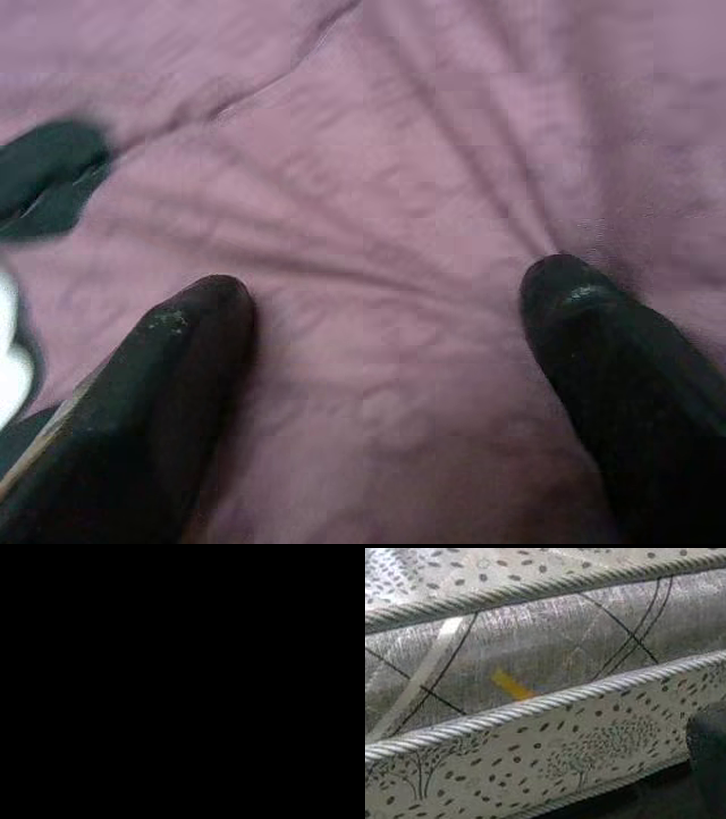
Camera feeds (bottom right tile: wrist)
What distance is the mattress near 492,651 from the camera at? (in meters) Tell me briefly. The camera sees the mattress near 492,651 at a depth of 0.309 m.
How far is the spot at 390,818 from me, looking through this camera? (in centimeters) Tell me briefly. The range from the camera to the spot at 390,818 is 34.1 cm.
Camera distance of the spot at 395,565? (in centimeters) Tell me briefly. The distance between the lens and the spot at 395,565 is 32.2 cm.
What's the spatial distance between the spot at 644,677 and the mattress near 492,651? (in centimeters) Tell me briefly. distance from the spot at 644,677 to the mattress near 492,651 is roughly 11.9 cm
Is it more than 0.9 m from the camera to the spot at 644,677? nope
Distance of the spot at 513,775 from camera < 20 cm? nope
